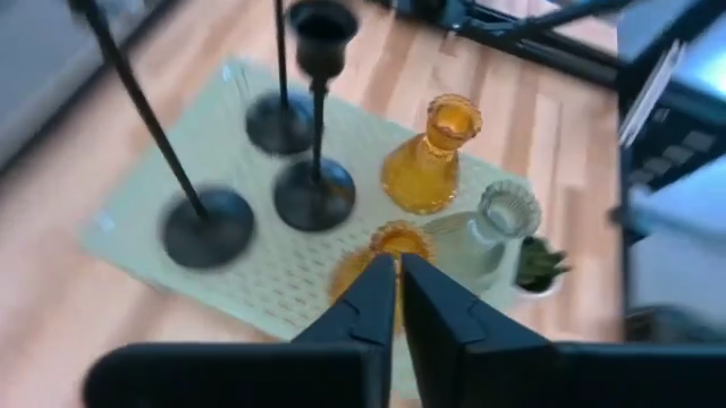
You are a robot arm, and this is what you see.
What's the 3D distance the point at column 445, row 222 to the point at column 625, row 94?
562 millimeters.
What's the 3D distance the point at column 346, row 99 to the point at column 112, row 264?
380 millimeters.
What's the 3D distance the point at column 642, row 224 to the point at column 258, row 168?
543 millimeters.
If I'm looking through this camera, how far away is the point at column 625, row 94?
642 millimeters.
